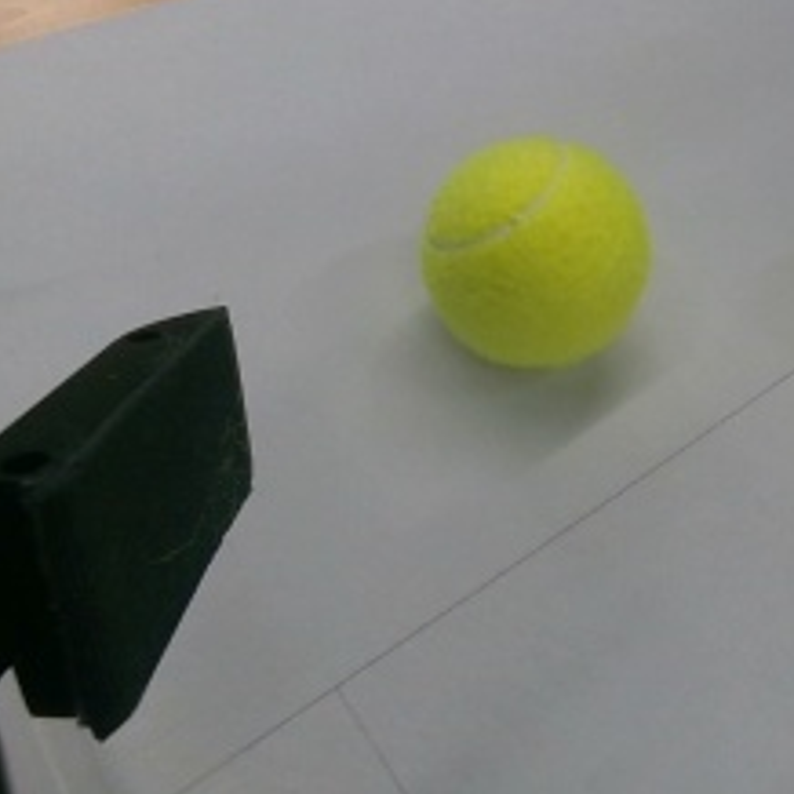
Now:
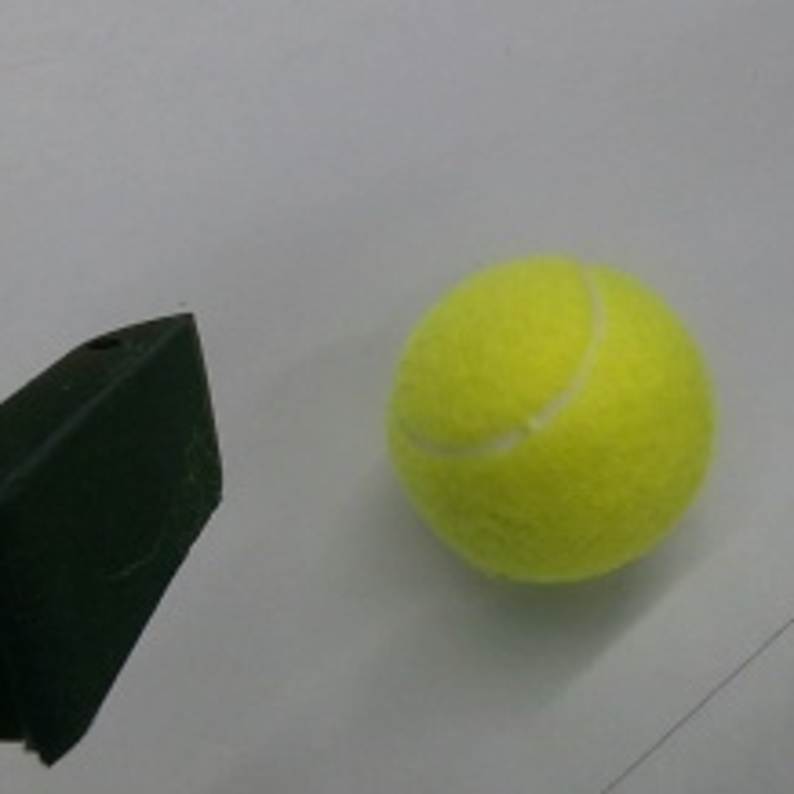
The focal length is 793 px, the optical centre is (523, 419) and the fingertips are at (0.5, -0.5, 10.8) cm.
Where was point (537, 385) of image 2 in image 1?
[522, 195]
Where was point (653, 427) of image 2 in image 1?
[600, 226]
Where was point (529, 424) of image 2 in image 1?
[517, 217]
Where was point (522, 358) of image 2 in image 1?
[513, 180]
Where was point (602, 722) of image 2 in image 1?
[575, 478]
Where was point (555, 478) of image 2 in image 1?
[533, 254]
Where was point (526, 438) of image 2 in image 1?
[514, 228]
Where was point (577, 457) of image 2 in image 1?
[549, 239]
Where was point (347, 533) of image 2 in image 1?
[387, 356]
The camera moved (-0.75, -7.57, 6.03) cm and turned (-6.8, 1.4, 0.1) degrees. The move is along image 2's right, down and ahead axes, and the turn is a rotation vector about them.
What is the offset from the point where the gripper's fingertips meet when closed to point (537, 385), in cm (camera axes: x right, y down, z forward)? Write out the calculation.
Match in image 1: (522, 195)
Lens distortion: small
Without the rotation = (522, 195) rotated by (6.8, -1.4, -0.1) degrees = (502, 89)
Shift in y = 89 - 385 = -296 px
Pixels from centre = 89 - 419 = -330 px
Depth = (focal length * move down - pixels from centre * move ahead) / shift = (793 * (-7.57) - (-330) * 6.03) / (-296) = (-6003.01 - (-1989.9)) / (-296) = -4013.11 / (-296) = 13.6 cm
Right of the camera = (x - centre x) * depth / focal length = (537 - 523) * 13.6 / 793 = 0.2 cm
Down from the camera = (y - centre y) * depth / focal length = (385 - 419) * 13.6 / 793 = -0.6 cm
From the fingertips = (right, down, depth) - fingertips = (0.2, -0.6, 13.6) - (0.5, -0.5, 10.8) = (-0.3, -0.1, 2.8) cm
Would closing now pinch that exact spot? no
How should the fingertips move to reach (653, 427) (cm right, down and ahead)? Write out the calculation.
Match in image 1: (600, 226)
Lens distortion: small
Without the rotation = (600, 226) rotated by (6.8, -1.4, -0.1) degrees = (583, 123)
Shift in y = 123 - 427 = -304 px
Pixels from centre = 123 - 419 = -296 px
Depth = (focal length * move down - pixels from centre * move ahead) / shift = (793 * (-7.57) - (-296) * 6.03) / (-304) = (-6003.01 - (-1784.88)) / (-304) = -4218.13 / (-304) = 13.9 cm
Right of the camera = (x - centre x) * depth / focal length = (653 - 523) * 13.9 / 793 = 2.3 cm
Down from the camera = (y - centre y) * depth / focal length = (427 - 419) * 13.9 / 793 = 0.1 cm
From the fingertips = (right, down, depth) - fingertips = (2.3, 0.1, 13.9) - (0.5, -0.5, 10.8) = (1.8, 0.6, 3.1) cm
Would closing now pinch that exact spot? no
